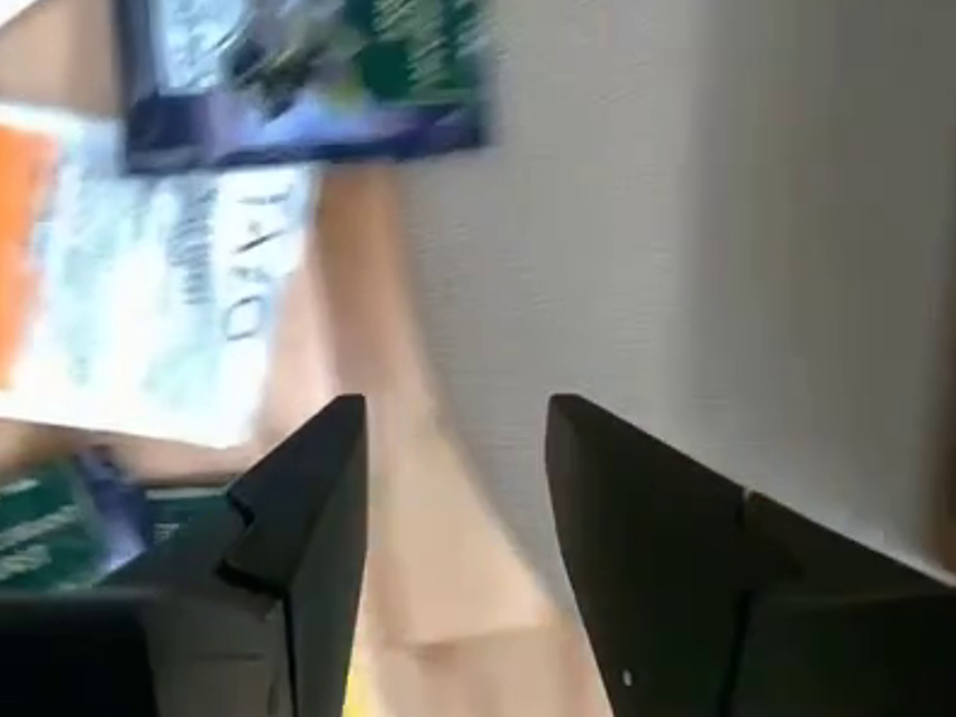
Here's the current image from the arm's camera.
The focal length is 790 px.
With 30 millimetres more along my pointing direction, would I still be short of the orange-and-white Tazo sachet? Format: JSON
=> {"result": true}
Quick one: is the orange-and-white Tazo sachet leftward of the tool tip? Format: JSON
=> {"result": true}
